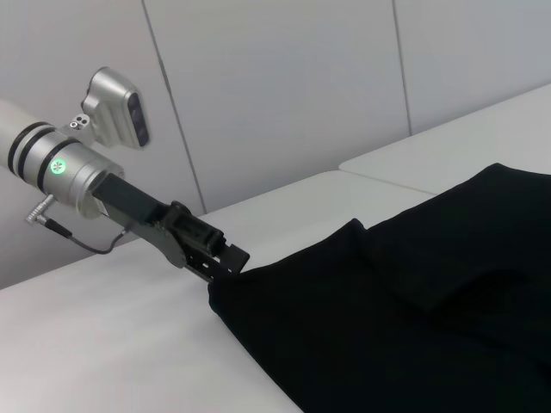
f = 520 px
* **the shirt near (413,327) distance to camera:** 16 inches
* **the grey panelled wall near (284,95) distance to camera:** 33 inches
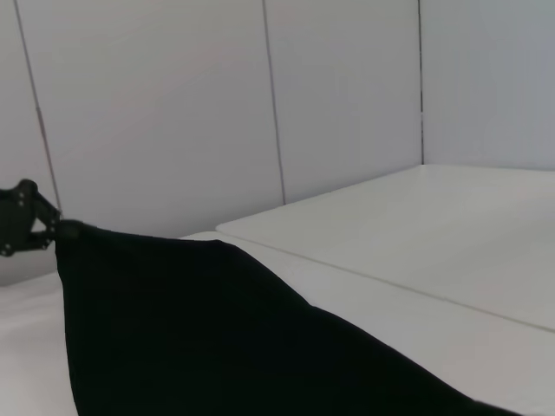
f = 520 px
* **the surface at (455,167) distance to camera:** 46 inches
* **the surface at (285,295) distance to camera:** 21 inches
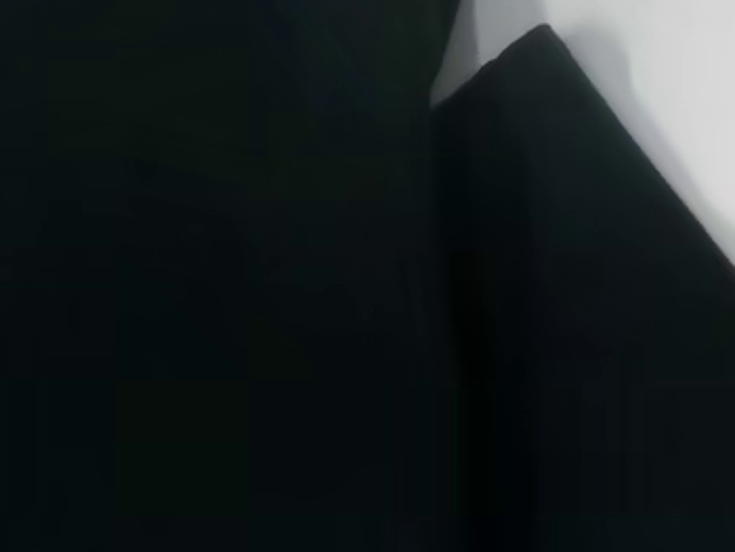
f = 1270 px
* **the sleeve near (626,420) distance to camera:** 9 inches
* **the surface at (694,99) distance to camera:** 10 inches
